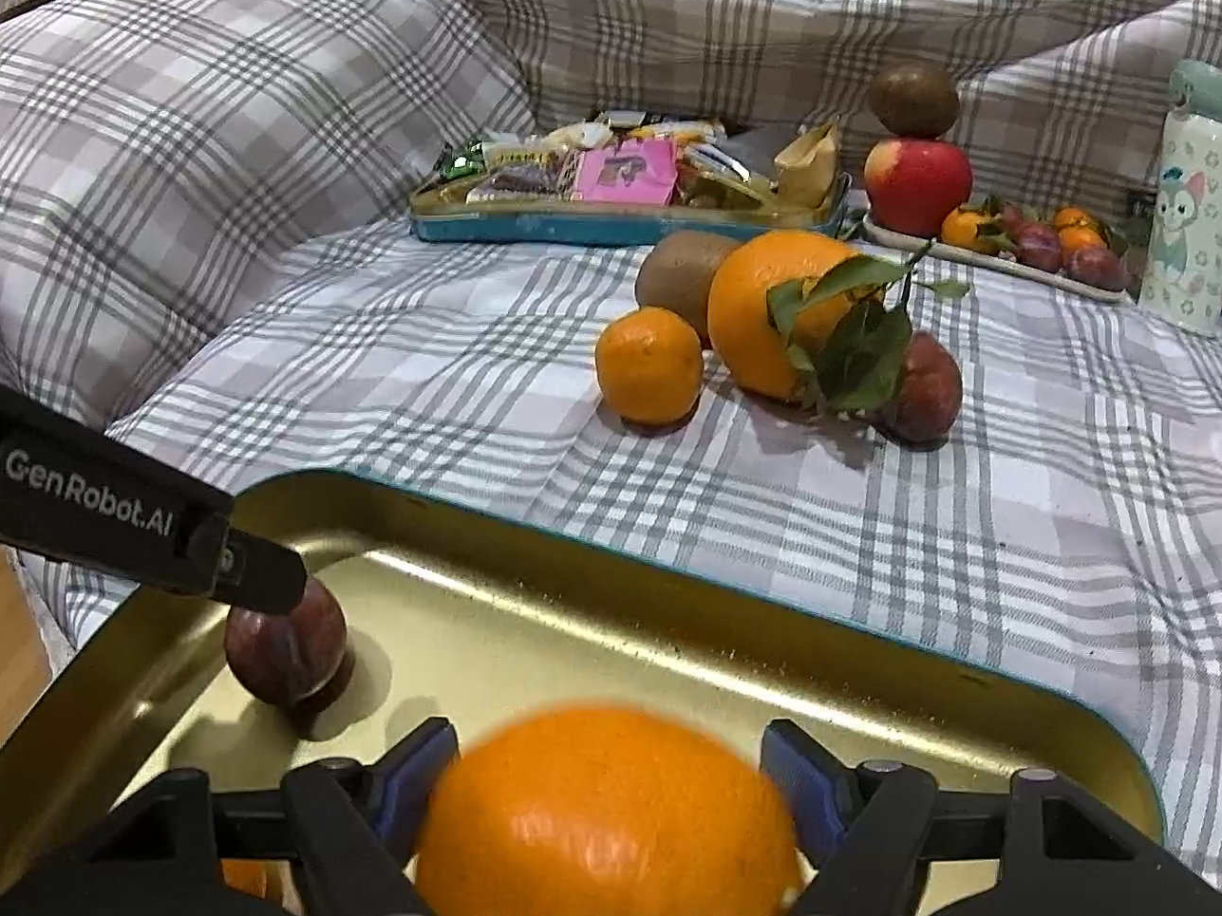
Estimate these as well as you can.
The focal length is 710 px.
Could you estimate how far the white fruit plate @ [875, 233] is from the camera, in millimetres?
411 mm
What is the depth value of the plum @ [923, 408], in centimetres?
24.1 cm
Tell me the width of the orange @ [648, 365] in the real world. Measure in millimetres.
41 mm
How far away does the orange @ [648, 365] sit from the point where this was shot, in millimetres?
253 mm
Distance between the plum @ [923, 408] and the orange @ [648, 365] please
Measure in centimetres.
10.3 cm
